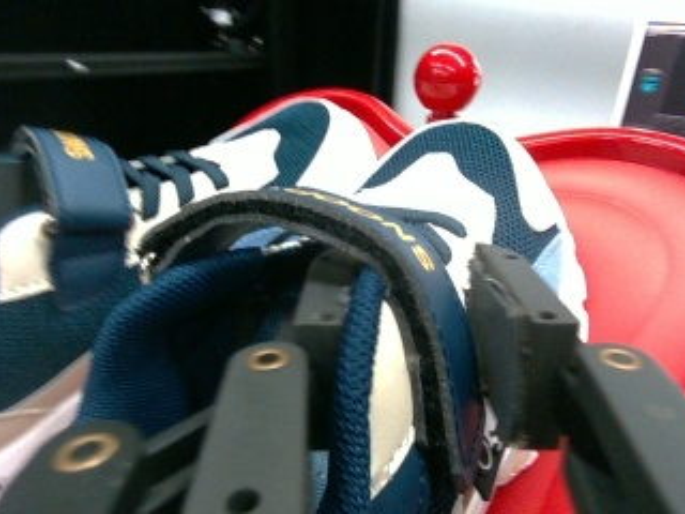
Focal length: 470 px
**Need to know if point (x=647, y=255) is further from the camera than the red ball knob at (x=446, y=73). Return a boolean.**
false

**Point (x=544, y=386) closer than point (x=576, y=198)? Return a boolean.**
true

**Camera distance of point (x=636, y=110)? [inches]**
48.4 in

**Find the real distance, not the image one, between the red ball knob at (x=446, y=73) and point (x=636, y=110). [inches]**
52.0 in

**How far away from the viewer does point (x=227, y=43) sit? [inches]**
48.0 in

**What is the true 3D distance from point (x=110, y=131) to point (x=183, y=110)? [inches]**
7.5 in

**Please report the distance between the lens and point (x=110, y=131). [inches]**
43.6 in

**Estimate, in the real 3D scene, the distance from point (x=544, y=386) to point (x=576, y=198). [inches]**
5.6 in

